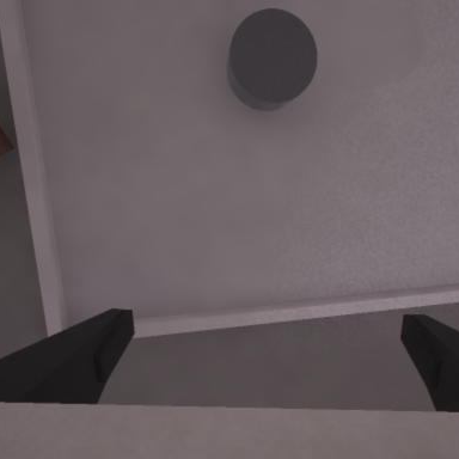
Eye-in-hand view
To point right at the cap, the image-frame shift for the gripper is up.
Distance from the claw tips to the surface at (127, 289) is estimated at 5.7 inches.
To line up with the surface at (175, 280), the gripper must shift left.
The side-to-side move that centers the gripper on the tray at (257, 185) is 0.3 inches left.
